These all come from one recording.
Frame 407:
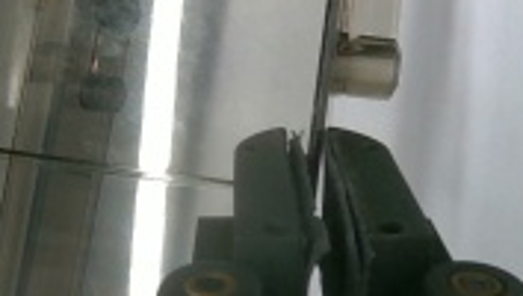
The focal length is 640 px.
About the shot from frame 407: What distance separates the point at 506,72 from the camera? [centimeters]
The camera is separated from the point at 506,72 by 18.9cm.

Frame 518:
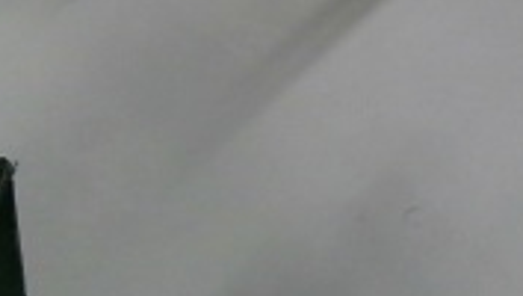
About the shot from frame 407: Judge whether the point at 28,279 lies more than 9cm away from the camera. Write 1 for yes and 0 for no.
1

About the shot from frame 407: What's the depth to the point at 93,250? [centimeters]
Seen from the camera, the point at 93,250 lies at a depth of 20.1cm.

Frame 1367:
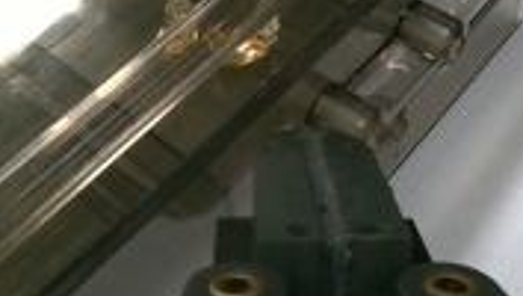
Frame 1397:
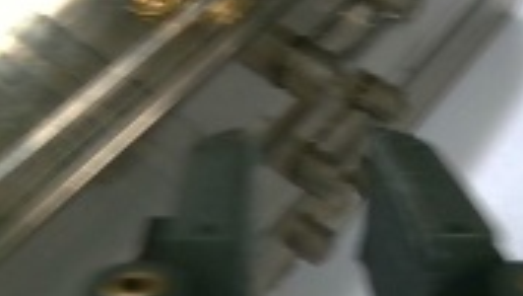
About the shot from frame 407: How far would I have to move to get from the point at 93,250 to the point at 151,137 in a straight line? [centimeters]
The segment joining the point at 93,250 and the point at 151,137 has a length of 4.0cm.

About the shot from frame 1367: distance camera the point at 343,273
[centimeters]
Looking through the camera, the point at 343,273 is about 7.7cm away.

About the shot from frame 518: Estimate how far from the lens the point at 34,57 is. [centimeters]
The camera is separated from the point at 34,57 by 18.6cm.

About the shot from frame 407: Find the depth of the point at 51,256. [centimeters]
From where the picture was taken, the point at 51,256 is about 20.0cm away.

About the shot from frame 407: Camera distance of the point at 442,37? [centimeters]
The estimated depth of the point at 442,37 from the camera is 19.2cm.

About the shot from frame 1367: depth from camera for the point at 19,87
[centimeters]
The estimated depth of the point at 19,87 from the camera is 22.1cm.

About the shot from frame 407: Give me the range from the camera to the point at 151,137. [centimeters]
The camera is separated from the point at 151,137 by 20.2cm.

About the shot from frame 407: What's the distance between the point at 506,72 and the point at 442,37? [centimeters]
From the point at 506,72 to the point at 442,37 it is 2.1cm.

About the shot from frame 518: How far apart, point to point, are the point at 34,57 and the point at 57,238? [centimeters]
The straight-line distance between the point at 34,57 and the point at 57,238 is 5.9cm.

